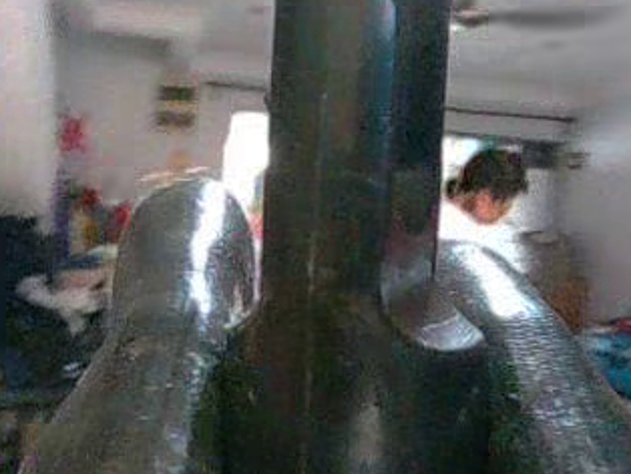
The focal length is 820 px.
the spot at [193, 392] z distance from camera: 6.3 cm
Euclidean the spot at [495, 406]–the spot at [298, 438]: 1.5 cm
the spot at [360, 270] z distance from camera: 6.4 cm
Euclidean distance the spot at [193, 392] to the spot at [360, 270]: 1.6 cm
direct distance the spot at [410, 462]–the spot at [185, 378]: 1.8 cm
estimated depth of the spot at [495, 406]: 6.4 cm
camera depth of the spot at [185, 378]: 6.4 cm
